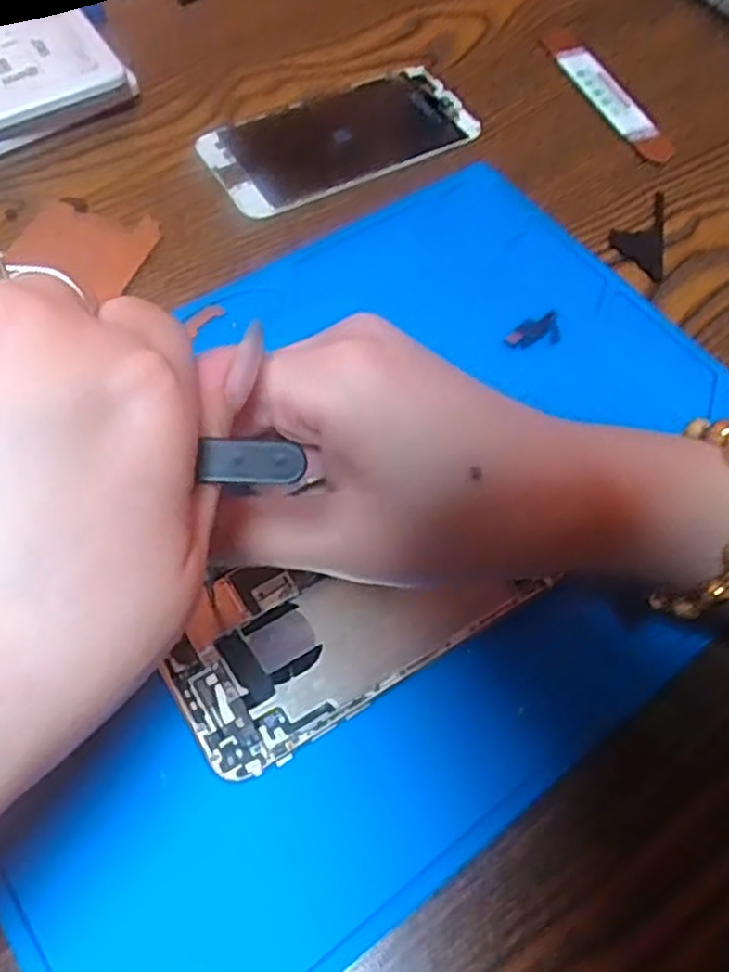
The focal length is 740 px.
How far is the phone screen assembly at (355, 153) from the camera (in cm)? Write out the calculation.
Edges: (219, 184), (456, 96)
Actual size ≈ 12.6 cm
Apparent size = sqrt((456 - 219)^2 + (184 - 96)^2) = 253 px
Distance = focal length * actual size / apparent size = 740 * 12.6 / 253 = 36.9 cm
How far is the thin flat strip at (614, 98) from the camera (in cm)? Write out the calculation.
Edges: (551, 33), (667, 162)
Actual size ≈ 9.4 cm
Apparent size = sqrt((667 - 551)^2 + (162 - 33)^2) = 173 px
Distance = focal length * actual size / apparent size = 740 * 9.4 / 173 = 40.2 cm
